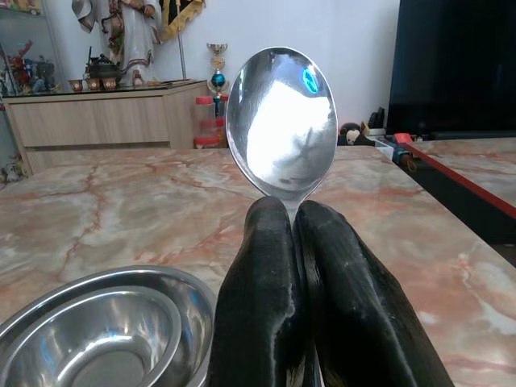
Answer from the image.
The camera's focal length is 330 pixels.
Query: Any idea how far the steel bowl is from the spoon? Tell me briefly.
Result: The real-world distance between the steel bowl and the spoon is approximately 22.9 cm.
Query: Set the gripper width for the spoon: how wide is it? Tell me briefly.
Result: The physical width of the spoon comes out to 4.6 cm.
